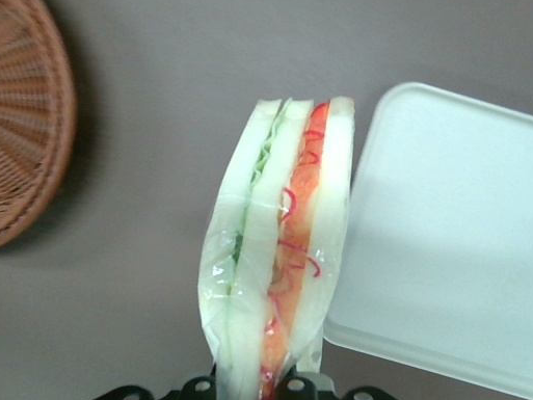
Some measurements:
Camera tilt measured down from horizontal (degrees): 79
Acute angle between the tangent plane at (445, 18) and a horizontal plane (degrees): 0
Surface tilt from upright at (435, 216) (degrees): 90
